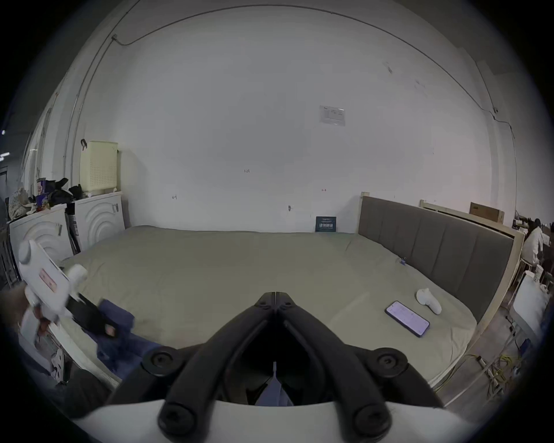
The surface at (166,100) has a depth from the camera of 100 cm.
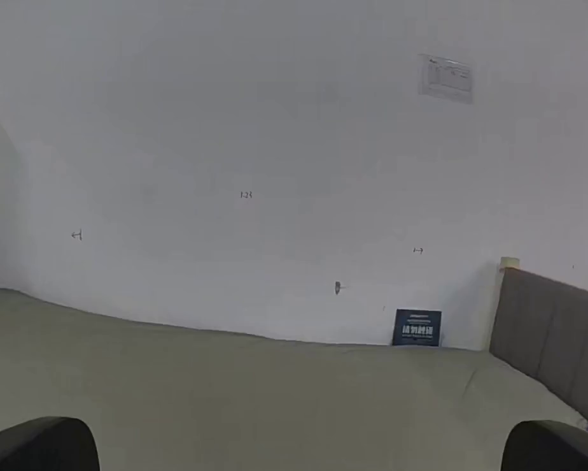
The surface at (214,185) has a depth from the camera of 120 cm.
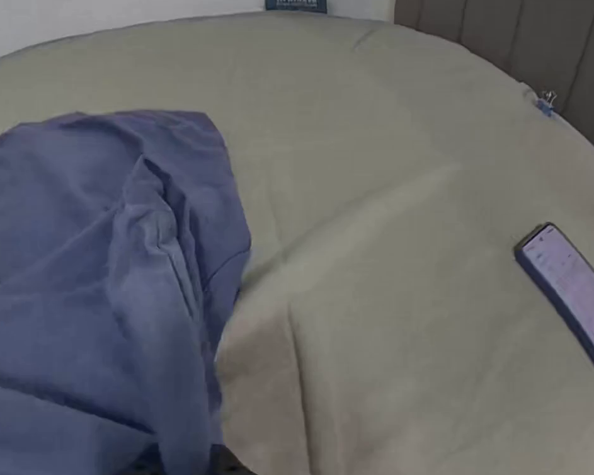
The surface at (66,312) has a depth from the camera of 17 cm.
